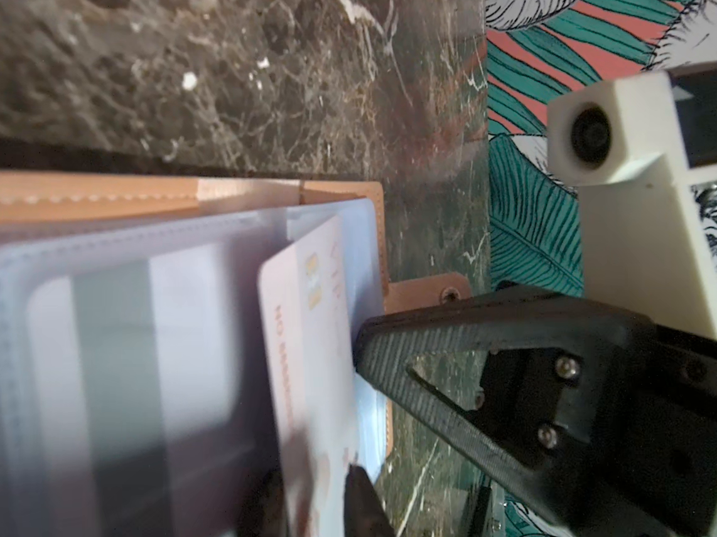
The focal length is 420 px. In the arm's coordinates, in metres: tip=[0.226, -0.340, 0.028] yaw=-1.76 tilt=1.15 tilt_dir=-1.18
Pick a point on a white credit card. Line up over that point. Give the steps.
White credit card: pixel (308, 381)
Where the gripper would land: (244, 476)
Offset right in the picture ~ 0.007 m
Offset up in the picture ~ 0.021 m
Picture right, in the arm's axes = (cos(yaw), sin(yaw)) = (cos(-1.76), sin(-1.76)) = (-0.188, -0.982)
Picture up, in the arm's axes = (-sin(yaw), cos(yaw)) = (0.982, -0.188)
Move = offset right * picture right + offset up * picture up = 0.007 * (-0.188, -0.982) + 0.021 * (0.982, -0.188) = (0.019, -0.011) m
New position = tip + move = (0.226, -0.340) + (0.019, -0.011) = (0.245, -0.351) m
Distance to move = sqrt(0.019**2 + (-0.011)**2) = 0.022 m
Lined up before the move (within 0.02 m)? 0.022 >= 0.02, so no
